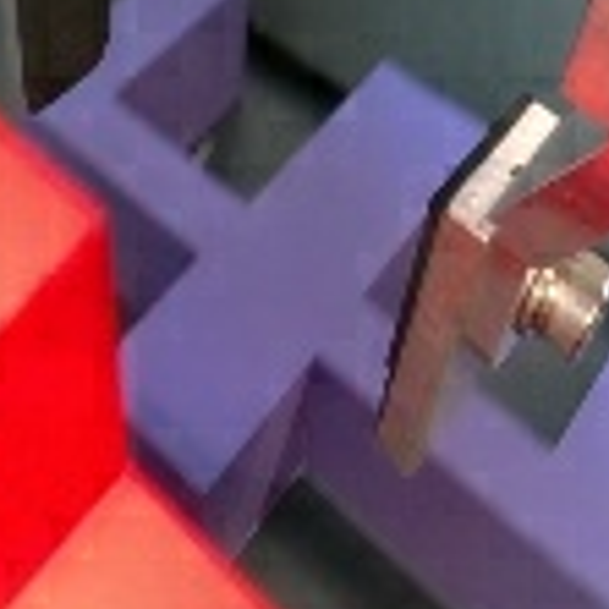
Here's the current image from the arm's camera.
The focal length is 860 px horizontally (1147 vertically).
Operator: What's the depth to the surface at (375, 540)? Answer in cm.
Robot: 18.6 centimeters
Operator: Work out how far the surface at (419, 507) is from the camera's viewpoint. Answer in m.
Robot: 0.172 meters
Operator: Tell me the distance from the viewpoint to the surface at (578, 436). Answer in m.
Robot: 0.168 meters
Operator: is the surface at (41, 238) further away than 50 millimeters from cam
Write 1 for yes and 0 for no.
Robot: 1
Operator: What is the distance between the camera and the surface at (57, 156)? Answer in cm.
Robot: 20.3 centimeters
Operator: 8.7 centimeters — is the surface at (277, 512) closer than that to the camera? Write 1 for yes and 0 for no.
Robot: 0
